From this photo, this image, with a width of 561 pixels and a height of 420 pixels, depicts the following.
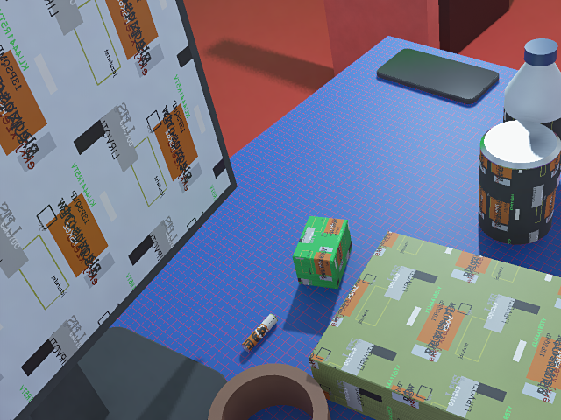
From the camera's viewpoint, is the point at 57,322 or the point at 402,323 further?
the point at 402,323

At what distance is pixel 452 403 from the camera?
520 mm

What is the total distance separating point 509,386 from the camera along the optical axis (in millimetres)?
523

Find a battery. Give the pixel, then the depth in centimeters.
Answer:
(259,332), 66.6 centimeters

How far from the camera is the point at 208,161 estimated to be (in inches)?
25.20

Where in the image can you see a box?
(323, 252)

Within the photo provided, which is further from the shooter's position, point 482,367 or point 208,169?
point 208,169

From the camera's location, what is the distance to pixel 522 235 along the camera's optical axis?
687 mm

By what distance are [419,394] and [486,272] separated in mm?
139

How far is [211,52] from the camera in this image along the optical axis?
2.881 meters

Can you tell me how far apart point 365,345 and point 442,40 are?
2102mm

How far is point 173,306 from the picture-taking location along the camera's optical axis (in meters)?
0.724

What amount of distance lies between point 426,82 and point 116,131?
530mm

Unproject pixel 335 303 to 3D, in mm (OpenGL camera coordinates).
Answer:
(55, -94, -688)

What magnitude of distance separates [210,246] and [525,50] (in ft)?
1.289

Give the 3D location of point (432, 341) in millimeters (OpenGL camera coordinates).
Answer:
(126, -109, -564)

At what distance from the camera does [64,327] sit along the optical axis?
53.8 centimetres

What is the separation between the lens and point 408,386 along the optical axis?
21.18 inches

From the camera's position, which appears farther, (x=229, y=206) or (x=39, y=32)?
(x=229, y=206)
